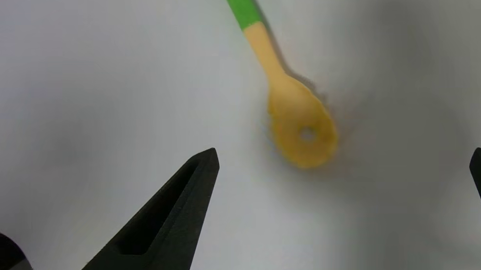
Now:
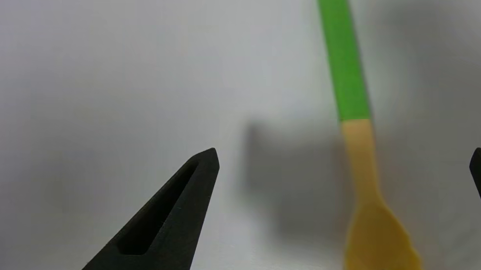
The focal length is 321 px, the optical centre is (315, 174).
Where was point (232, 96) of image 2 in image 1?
[165, 45]
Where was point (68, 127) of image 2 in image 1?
[58, 102]
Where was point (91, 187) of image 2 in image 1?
[86, 138]
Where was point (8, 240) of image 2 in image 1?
[40, 190]
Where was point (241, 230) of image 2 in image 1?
[197, 134]
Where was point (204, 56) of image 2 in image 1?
[137, 24]
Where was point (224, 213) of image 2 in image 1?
[182, 127]
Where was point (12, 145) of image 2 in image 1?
[24, 127]
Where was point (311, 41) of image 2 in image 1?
out of view
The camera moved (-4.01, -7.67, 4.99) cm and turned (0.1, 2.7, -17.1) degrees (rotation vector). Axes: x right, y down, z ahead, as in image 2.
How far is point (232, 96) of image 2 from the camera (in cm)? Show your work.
Match in image 1: (165, 45)
Lens distortion: small
Corrected for the turn = (165, 45) rotated by (-0.1, -2.7, 17.1) degrees = (192, 2)
Disparity in y = 2 − 96 = -94 px
Pixels from centre = 2 − 174 = -172 px
Depth = (focal length × move down − pixels from centre × move ahead) ÷ disparity = (321 × (-7.67) − (-172) × 4.99) ÷ (-94) = (-2462.07 − (-858.28)) ÷ (-94) = -1603.79 ÷ (-94) = 17.1 cm
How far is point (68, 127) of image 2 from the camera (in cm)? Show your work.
Match in image 1: (58, 102)
Lens distortion: small
Corrected for the turn = (58, 102) rotated by (-0.1, -2.7, 17.1) degrees = (67, 22)
Disparity in y = 22 − 127 = -105 px
Pixels from centre = 22 − 174 = -152 px
Depth = (focal length × move down − pixels from centre × move ahead) ÷ disparity = (321 × (-7.67) − (-152) × 4.99) ÷ (-105) = (-2462.07 − (-758.48)) ÷ (-105) = -1703.59 ÷ (-105) = 16.2 cm
